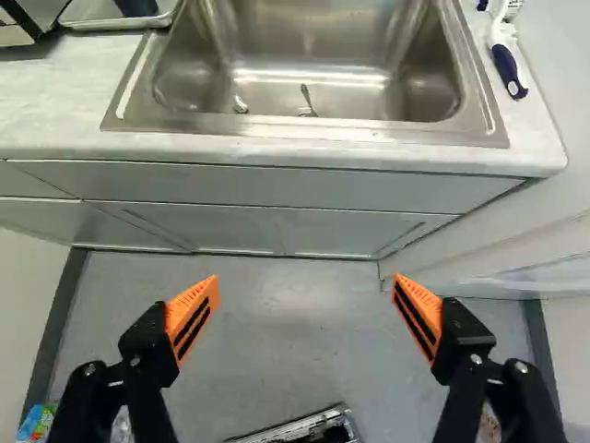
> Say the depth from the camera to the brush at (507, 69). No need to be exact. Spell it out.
thirty-six centimetres
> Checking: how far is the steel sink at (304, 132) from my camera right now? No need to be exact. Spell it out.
thirty-four centimetres
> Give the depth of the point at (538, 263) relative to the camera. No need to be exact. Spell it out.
thirty-five centimetres
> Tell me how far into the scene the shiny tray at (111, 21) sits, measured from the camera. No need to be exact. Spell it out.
thirty-eight centimetres
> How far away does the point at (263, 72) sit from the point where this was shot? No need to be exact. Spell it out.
fifty-eight centimetres
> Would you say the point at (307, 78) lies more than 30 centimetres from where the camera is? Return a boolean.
true
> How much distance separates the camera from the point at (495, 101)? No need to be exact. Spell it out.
thirty-five centimetres
